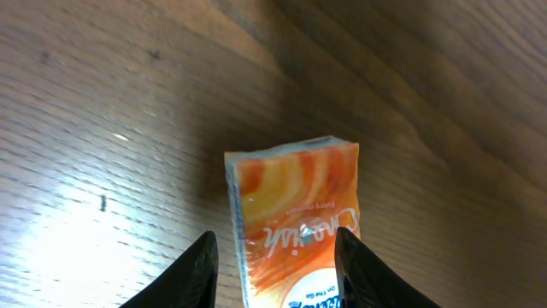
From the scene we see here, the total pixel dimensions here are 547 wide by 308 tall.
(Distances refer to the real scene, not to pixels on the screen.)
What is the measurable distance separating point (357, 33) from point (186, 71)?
0.08 m

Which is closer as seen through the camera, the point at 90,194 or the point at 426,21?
the point at 90,194

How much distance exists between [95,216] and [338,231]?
0.10 meters

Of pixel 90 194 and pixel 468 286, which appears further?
pixel 468 286

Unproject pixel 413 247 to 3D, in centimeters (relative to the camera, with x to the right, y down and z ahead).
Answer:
(8.1, 5.4, 15.6)

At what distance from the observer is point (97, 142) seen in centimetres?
11.0

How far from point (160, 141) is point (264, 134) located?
0.04 m

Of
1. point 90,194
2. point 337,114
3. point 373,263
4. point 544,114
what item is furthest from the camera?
point 544,114

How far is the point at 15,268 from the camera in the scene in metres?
0.11

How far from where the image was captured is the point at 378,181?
0.14 metres

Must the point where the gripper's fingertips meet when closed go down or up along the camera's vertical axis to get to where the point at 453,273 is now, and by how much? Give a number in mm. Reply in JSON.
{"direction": "down", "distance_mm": 38}

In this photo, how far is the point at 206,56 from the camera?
11.6cm

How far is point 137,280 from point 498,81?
21.6 cm

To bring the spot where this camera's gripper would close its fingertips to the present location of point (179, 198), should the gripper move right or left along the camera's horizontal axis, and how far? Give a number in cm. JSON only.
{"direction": "left", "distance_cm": 4.0}

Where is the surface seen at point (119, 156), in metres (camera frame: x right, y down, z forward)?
(-0.062, 0.001, 0.112)

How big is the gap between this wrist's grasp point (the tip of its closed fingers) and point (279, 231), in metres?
0.01

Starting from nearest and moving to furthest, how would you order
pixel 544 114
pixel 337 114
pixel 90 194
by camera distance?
pixel 90 194 < pixel 337 114 < pixel 544 114

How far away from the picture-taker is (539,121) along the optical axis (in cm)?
17.0

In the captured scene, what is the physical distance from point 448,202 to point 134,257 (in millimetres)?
167

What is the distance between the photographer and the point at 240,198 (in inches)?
3.87

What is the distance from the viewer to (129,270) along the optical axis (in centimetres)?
11.8

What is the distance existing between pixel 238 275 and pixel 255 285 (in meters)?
0.03

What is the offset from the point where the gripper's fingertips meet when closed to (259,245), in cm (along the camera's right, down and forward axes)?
(-0.4, -0.1, 0.7)

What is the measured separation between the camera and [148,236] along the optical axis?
0.12 m

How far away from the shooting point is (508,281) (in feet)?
0.59

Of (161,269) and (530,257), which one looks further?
(530,257)

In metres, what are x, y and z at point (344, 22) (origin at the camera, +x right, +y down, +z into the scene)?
(0.034, -0.061, 0.130)
